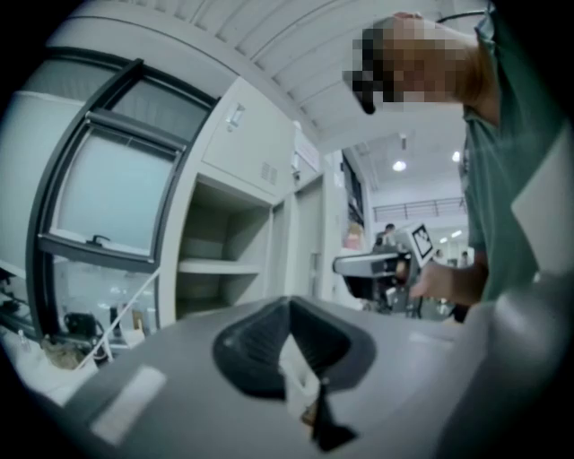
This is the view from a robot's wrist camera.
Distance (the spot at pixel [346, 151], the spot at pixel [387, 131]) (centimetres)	342.3
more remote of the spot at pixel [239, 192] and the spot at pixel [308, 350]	spot at pixel [239, 192]
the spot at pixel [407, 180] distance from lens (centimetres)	498.3
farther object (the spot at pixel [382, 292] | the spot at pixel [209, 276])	spot at pixel [209, 276]
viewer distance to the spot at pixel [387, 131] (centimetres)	112.5
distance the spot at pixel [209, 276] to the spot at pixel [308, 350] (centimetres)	70.3
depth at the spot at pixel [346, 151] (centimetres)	404.3
